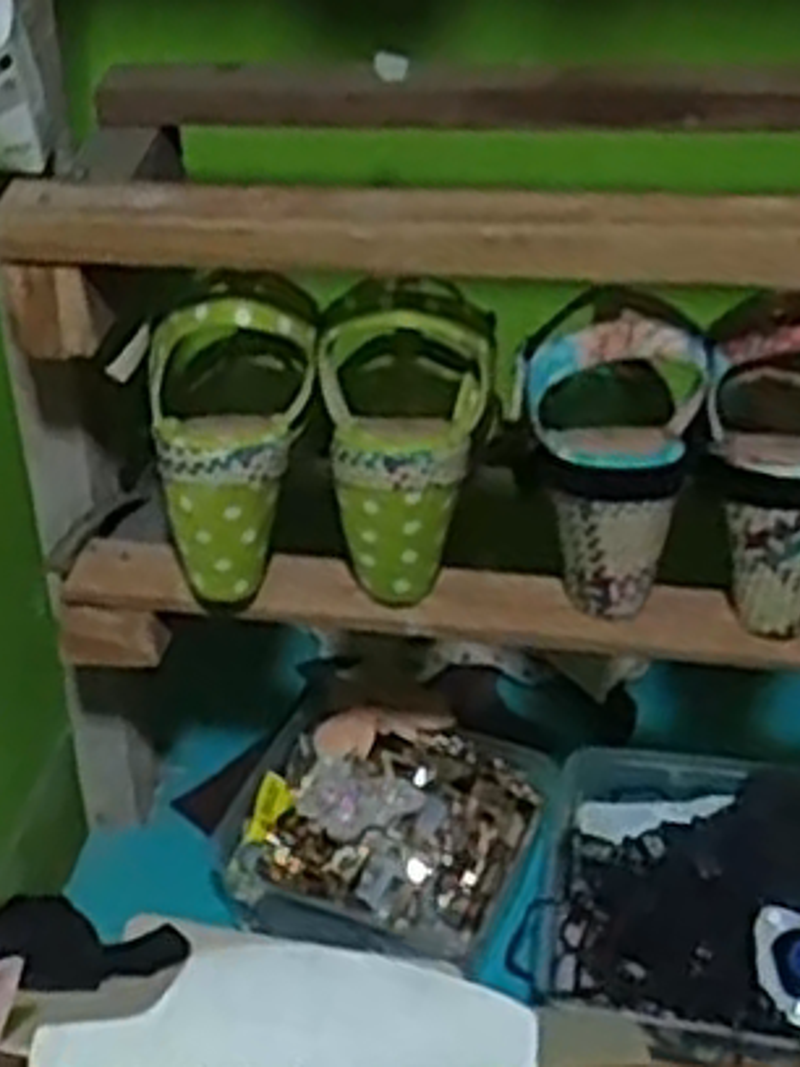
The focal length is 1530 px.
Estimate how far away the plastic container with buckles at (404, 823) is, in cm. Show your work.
Opposite edges: (227, 813), (522, 864)
True span: about 17.1 cm
Span in pixels = sqrt((522 - 227)^2 + (864 - 813)^2) = 299 px
Distance from the camera = focal length * true span / span in pixels = 1530 * 17.1 / 299 = 87.5 cm
